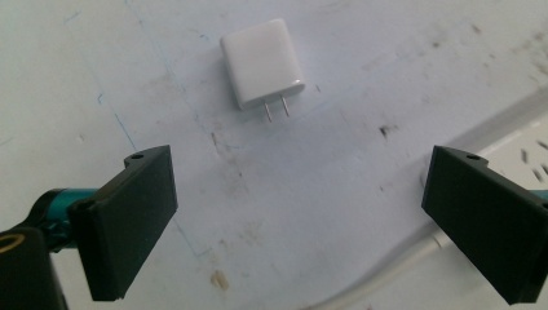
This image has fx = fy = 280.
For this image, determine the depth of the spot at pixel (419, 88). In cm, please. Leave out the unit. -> 21
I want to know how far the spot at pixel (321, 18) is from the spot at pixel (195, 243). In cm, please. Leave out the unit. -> 19
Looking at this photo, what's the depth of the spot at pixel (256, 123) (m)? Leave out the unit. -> 0.21
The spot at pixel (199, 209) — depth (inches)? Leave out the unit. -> 8
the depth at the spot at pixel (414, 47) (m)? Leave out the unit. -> 0.21
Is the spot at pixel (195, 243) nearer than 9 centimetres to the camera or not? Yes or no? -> no
